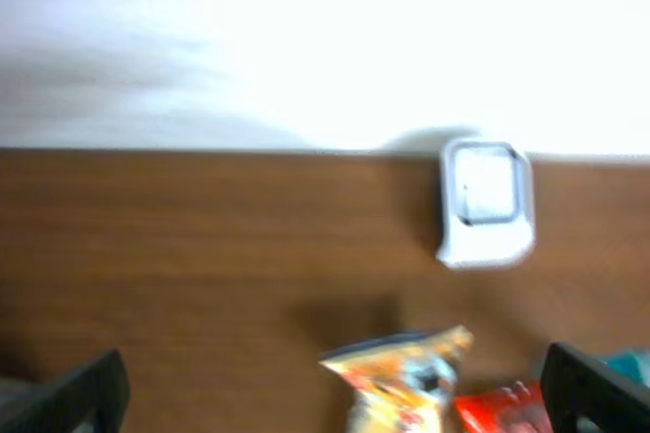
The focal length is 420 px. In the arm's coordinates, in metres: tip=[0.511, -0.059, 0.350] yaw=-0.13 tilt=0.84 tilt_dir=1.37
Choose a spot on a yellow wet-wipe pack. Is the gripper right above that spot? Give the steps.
Yellow wet-wipe pack: pixel (398, 368)
Spot straight below the gripper: (304, 382)
Gap right in the image: about 0.080 m
Gap up in the image: about 0.012 m
Image right, in the arm's axes = (cos(yaw), sin(yaw)) = (cos(-0.13), sin(-0.13)) = (0.992, -0.130)
Image up, in the arm's axes = (-sin(yaw), cos(yaw)) = (0.130, 0.992)
Move = gap right * image right + gap up * image up = 0.080 * (0.992, -0.130) + 0.012 * (0.130, 0.992) = (0.081, 0.002) m
Target = tip + move = (0.511, -0.059) + (0.081, 0.002) = (0.592, -0.057) m
Distance to move = sqrt(0.081^2 + 0.002^2) = 0.081 m
Lined up (within 0.02 m)? 0.081 >= 0.02, so no
